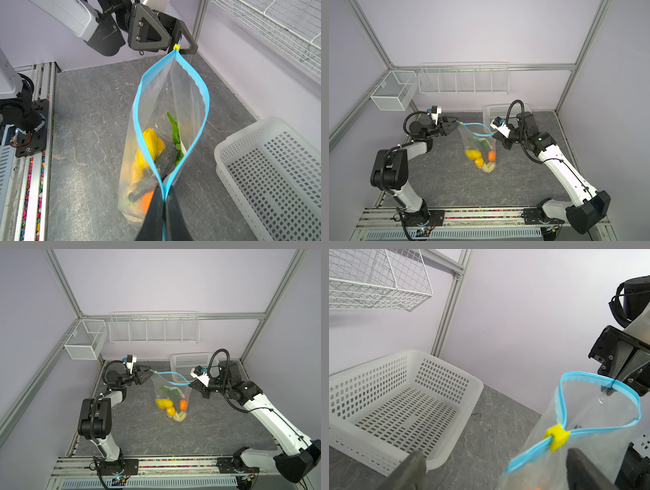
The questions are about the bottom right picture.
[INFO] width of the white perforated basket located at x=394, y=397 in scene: 27.0 cm
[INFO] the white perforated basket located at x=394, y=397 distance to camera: 52.6 cm
